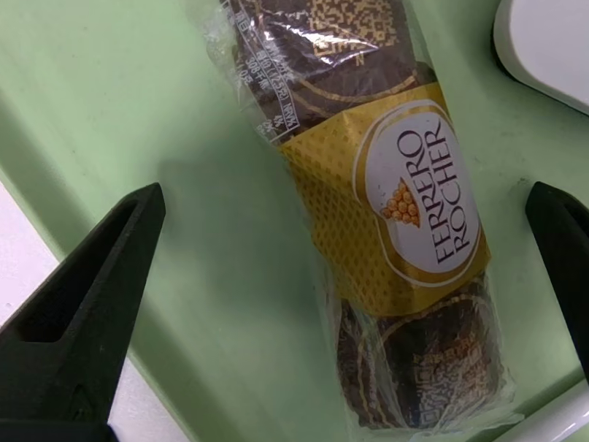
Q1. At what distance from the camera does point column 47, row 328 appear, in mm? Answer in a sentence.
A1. Seen from the camera, point column 47, row 328 lies at a depth of 80 millimeters.

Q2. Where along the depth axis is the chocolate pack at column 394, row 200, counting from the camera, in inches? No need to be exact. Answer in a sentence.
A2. In this image, the depth of the chocolate pack at column 394, row 200 is roughly 4 inches.

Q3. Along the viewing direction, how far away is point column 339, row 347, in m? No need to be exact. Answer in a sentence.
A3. The camera is separated from point column 339, row 347 by 0.11 meters.

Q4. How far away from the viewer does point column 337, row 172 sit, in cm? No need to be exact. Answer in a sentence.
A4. The range from the camera to point column 337, row 172 is 9 centimeters.

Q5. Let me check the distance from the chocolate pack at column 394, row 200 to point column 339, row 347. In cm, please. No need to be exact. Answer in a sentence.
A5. Measured point to point, the chocolate pack at column 394, row 200 and point column 339, row 347 are 4 centimeters apart.

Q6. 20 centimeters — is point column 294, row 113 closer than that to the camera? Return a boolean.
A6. True

